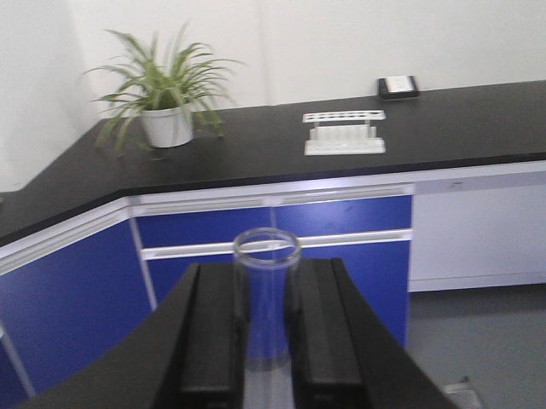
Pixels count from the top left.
Seen from the camera, the white pot at [167, 127] lies at a depth of 1.3 meters.
The real-world distance between the white pot at [167, 127] and the white holed tube rack at [338, 140] is approximately 0.5 meters.
